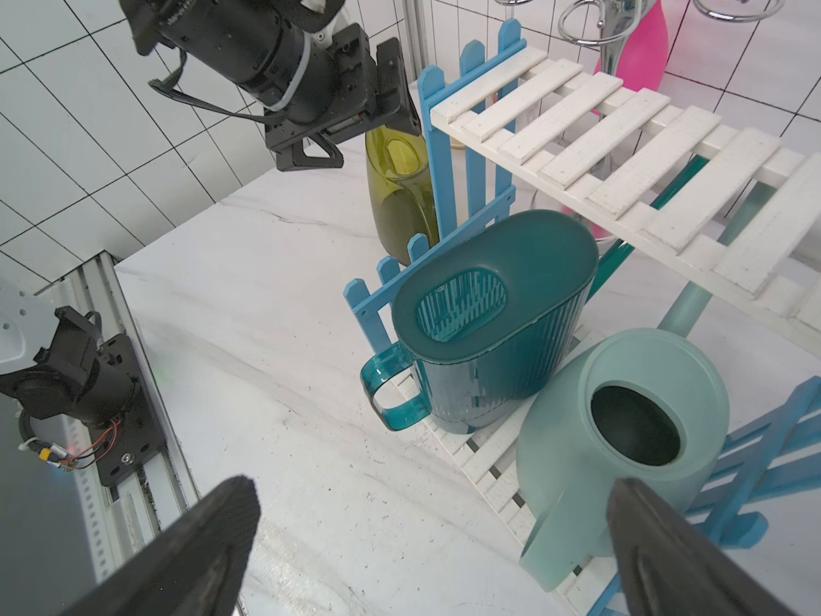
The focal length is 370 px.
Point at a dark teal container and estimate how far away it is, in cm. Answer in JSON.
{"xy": [489, 370], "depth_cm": 27.0}
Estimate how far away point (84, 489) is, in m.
0.427
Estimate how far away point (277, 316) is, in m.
0.526
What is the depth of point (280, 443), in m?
0.427
